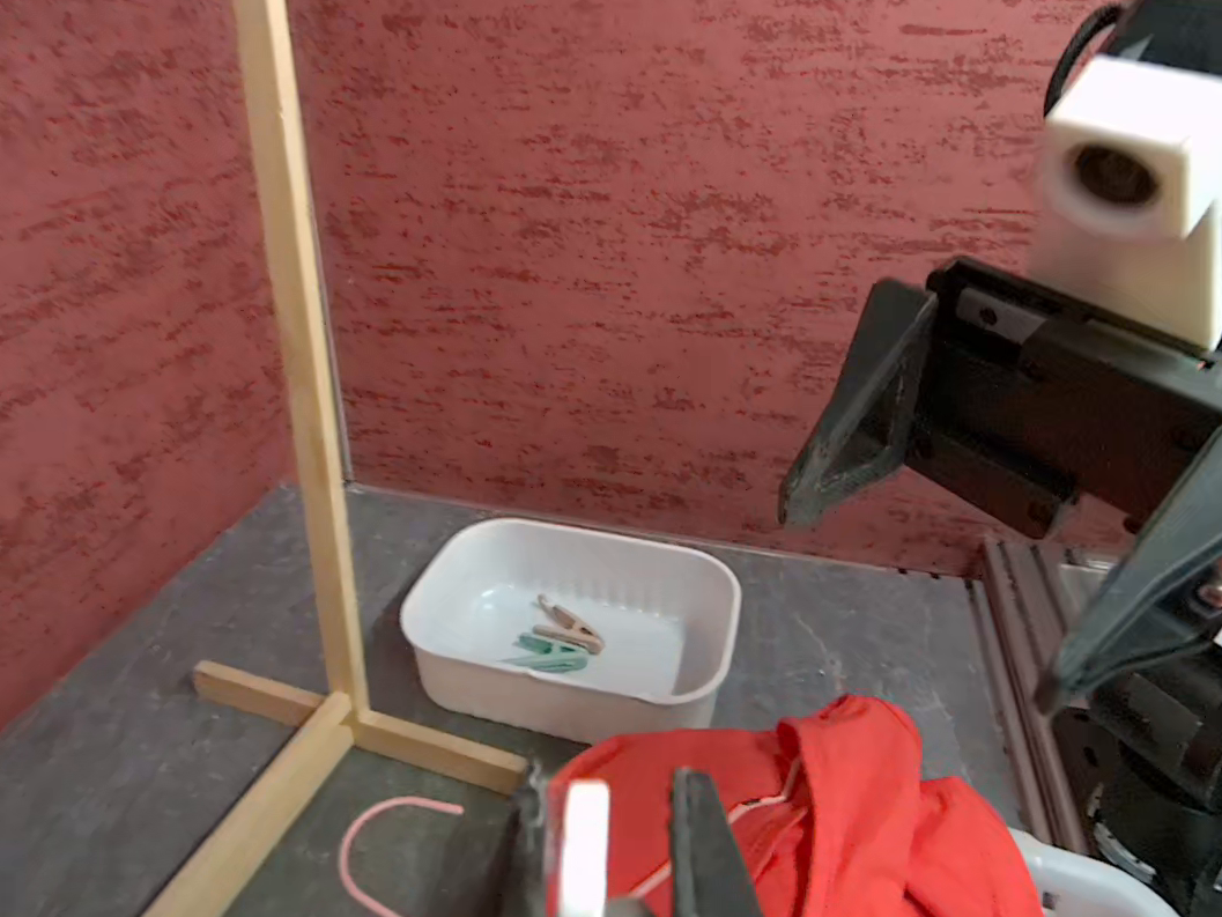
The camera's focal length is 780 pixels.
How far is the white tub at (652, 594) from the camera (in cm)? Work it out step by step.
Real size ≈ 16.8 cm
Edges: (548, 733), (585, 528)
Size in pixels = sqrt((585 - 548)^2 + (733 - 528)^2) = 208 px
Distance = focal length * real size / size in pixels = 780 * 16.8 / 208 = 63.0 cm
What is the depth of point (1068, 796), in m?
0.520
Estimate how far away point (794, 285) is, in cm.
73.5
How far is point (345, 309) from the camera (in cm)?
87.3
